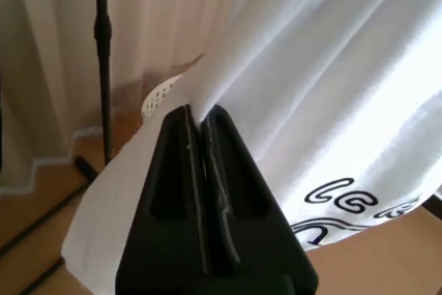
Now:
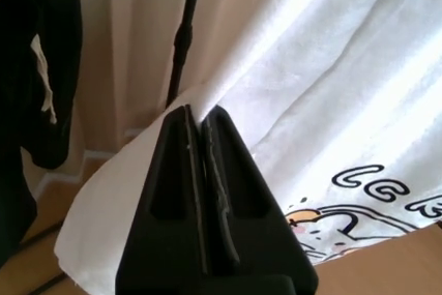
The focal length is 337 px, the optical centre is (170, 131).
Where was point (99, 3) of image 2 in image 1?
[13, 4]
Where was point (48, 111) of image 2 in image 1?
out of view
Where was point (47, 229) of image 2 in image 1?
[3, 246]
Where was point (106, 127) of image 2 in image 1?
[49, 132]
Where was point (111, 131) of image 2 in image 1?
[56, 135]
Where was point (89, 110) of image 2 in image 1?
[27, 116]
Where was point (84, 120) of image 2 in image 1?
[24, 128]
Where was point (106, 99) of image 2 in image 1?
[43, 103]
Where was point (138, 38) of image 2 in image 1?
[64, 36]
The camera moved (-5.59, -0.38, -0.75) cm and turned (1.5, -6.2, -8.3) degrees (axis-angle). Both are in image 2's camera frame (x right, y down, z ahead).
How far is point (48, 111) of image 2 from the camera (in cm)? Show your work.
Same point in image 1: out of view, so can't triangulate
Depth by eye ≈ 51.7 cm
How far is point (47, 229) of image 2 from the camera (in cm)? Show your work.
Same point in image 1: (3, 246)
Lens distortion: small
With the camera's turn undone = (3, 246) rotated by (-1.5, 6.2, 8.3) degrees = (30, 228)
Shift in x = 30 - 47 = -17 px
Pixels from centre = 30 - 170 = -140 px
Depth = (focal length · move right - pixels from centre · move ahead) / shift = (337 · (-5.59) - (-140) · (-0.75)) / (-17) = (-1883.83 - 105) / (-17) = -1988.83 / (-17) = 117.0 cm
